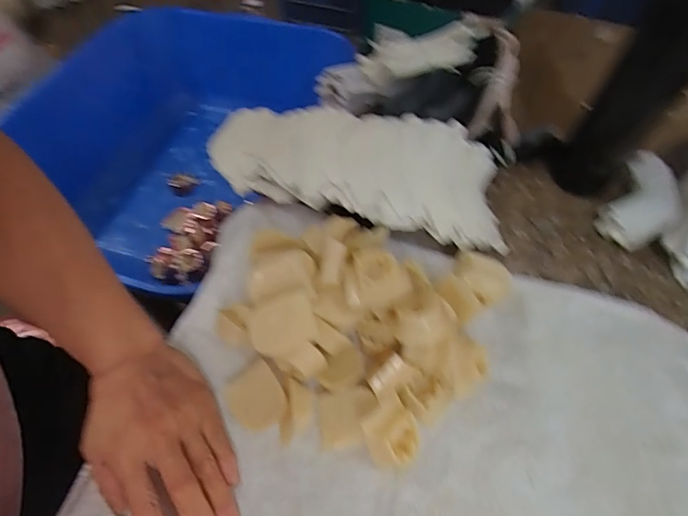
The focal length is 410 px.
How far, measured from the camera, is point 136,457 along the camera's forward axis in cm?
26.6

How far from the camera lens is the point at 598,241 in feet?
1.367

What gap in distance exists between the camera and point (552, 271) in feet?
1.320

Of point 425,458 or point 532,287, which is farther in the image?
point 532,287

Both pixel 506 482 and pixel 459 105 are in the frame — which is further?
pixel 459 105

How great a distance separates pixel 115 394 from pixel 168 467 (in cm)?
6.6

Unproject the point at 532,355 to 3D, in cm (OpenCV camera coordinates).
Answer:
(15.6, 8.0, 33.7)

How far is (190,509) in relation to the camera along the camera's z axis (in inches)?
10.05

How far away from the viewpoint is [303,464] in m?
0.296

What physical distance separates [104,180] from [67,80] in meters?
0.239

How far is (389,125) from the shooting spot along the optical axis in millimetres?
432

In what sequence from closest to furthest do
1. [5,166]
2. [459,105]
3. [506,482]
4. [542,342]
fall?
[5,166]
[506,482]
[542,342]
[459,105]

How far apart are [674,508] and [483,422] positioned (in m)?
0.123

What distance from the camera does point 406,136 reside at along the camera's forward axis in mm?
422

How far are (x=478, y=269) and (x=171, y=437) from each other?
10.43 inches

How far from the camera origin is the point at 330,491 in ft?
0.943

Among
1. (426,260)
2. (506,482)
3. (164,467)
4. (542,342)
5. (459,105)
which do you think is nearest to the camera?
(164,467)

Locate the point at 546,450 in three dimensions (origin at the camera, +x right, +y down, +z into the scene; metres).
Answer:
(0.150, 0.143, 0.301)

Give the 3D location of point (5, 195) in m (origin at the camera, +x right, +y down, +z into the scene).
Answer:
(-0.198, -0.036, 0.238)

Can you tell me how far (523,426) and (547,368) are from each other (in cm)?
5.1

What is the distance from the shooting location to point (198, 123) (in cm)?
89.6

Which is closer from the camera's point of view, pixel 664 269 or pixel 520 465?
pixel 520 465

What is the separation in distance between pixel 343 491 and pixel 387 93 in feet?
1.397
